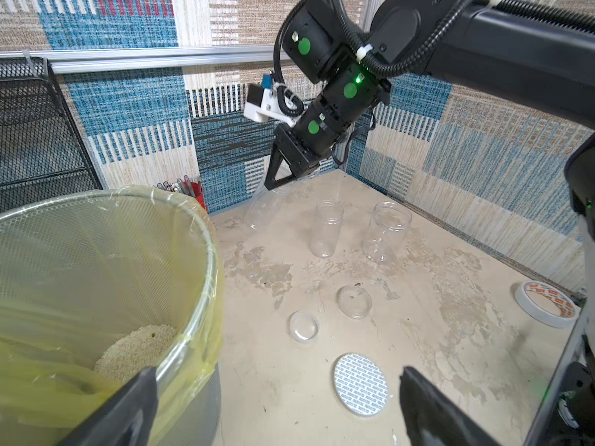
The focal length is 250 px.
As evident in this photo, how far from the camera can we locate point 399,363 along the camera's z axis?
0.443 metres

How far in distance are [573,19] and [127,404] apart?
367 mm

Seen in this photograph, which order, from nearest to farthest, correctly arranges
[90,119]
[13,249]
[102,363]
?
[13,249] → [102,363] → [90,119]

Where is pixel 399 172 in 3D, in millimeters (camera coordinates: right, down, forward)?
(336, -160, 856)

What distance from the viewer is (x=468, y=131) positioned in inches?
26.40

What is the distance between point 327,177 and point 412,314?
454 millimetres

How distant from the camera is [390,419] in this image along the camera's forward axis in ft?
1.262

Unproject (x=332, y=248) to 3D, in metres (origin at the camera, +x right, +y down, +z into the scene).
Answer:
(0.078, 0.054, 0.588)

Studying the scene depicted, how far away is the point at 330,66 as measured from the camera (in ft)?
0.944

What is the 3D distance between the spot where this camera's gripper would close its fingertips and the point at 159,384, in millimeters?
82

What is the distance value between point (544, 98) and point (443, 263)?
1.483 feet

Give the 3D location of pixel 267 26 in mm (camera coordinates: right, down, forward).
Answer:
(-75, -450, 593)

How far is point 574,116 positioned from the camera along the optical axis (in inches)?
8.72

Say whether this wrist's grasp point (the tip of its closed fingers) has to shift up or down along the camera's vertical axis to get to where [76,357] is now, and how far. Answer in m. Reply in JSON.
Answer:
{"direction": "down", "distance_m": 0.109}

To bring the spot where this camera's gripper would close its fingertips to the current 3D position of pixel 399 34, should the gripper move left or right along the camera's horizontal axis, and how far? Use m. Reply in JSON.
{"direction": "right", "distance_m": 0.107}

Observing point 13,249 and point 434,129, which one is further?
point 434,129

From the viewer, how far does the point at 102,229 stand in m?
0.295

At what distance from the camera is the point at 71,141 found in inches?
18.19

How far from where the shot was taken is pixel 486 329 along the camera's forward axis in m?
0.509

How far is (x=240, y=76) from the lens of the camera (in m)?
0.619

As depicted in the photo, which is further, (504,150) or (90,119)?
(504,150)

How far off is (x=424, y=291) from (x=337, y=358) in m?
0.249

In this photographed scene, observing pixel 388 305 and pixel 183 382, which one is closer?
pixel 183 382

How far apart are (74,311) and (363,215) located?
62.6 centimetres

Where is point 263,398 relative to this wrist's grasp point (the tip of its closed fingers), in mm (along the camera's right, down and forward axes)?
(-47, 201, 286)

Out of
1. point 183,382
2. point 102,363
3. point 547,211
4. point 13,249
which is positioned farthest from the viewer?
point 547,211

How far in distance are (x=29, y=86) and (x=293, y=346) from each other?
1.934ft
